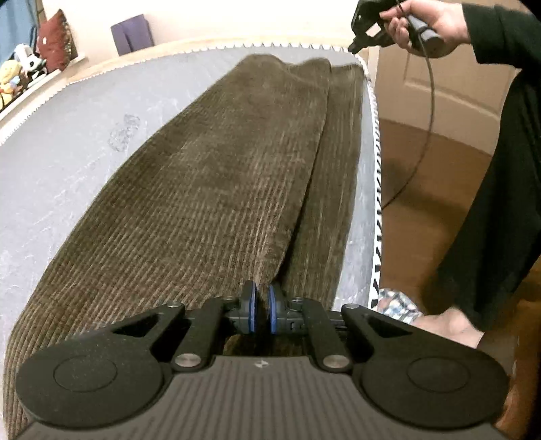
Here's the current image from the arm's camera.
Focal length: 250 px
### The brown floor near 432,189 and the spot at pixel 115,90: which of them is farther from the lens? Return JSON.
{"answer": "brown floor near 432,189"}

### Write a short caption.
Dark corduroy pants lie on a grey surface while a person nearby holds a black device with a cable.

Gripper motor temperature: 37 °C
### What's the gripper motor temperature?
The gripper motor temperature is 37 °C.

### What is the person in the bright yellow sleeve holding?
The sleeve is dark, not yellow; a black device with a cable.

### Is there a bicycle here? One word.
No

